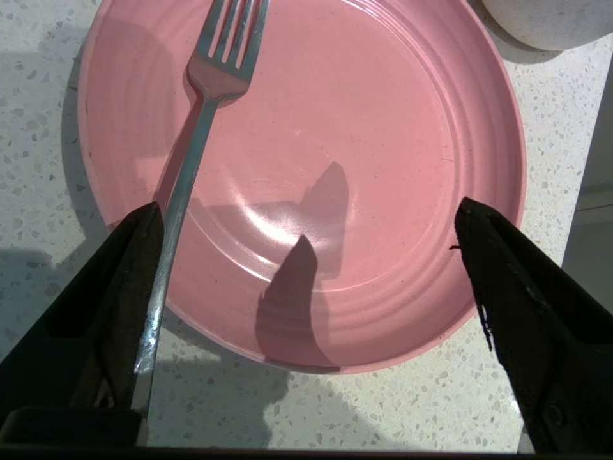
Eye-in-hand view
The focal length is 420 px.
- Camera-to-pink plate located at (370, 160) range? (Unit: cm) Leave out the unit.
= 19.9
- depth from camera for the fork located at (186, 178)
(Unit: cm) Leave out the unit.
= 15.8
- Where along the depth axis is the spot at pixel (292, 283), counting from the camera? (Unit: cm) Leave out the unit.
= 17.3
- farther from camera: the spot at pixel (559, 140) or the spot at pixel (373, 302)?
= spot at pixel (559, 140)
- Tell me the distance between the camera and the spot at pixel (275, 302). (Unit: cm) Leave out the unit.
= 16.7
